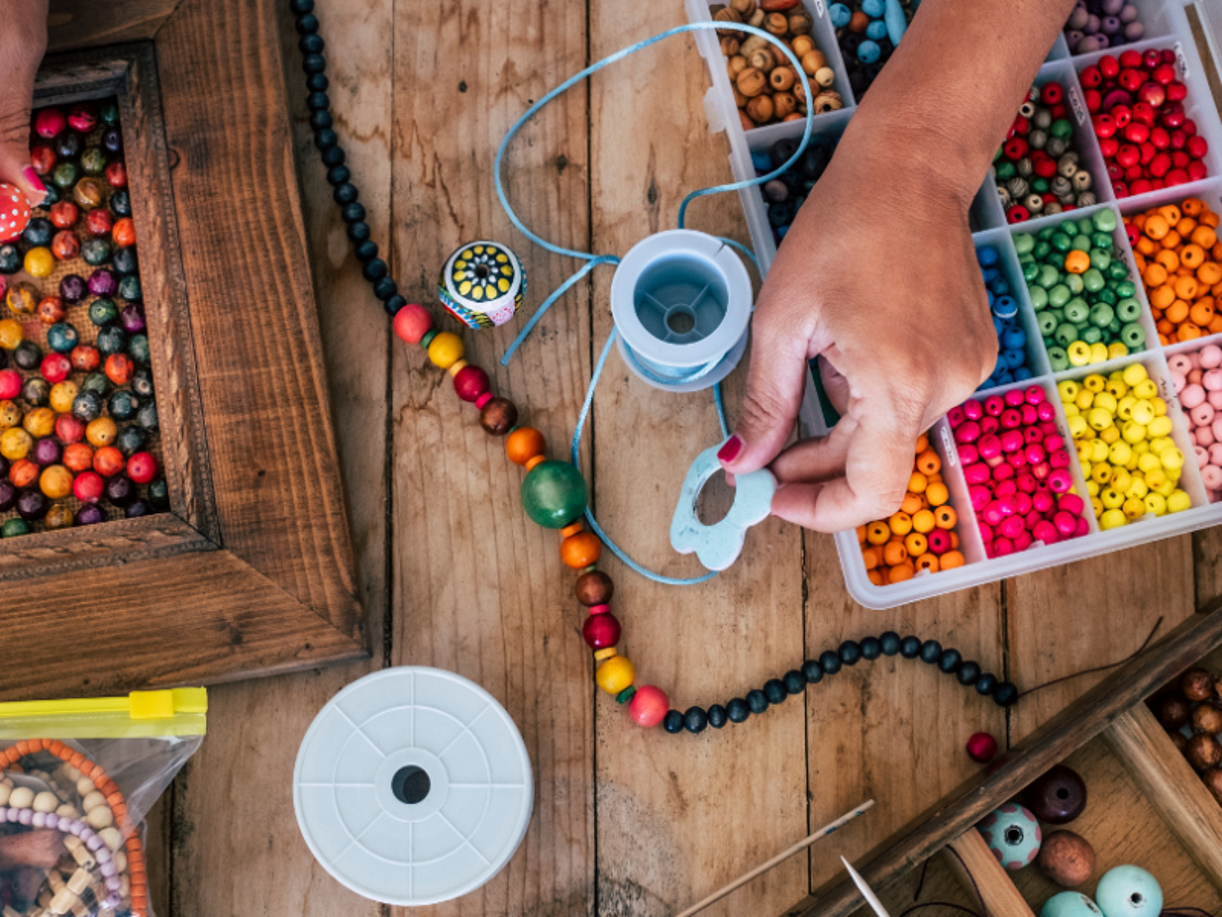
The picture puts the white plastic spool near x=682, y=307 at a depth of 38.6 centimeters.
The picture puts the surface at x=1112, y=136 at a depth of 41.2 centimeters.
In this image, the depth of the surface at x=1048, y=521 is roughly 39.7 centimeters.
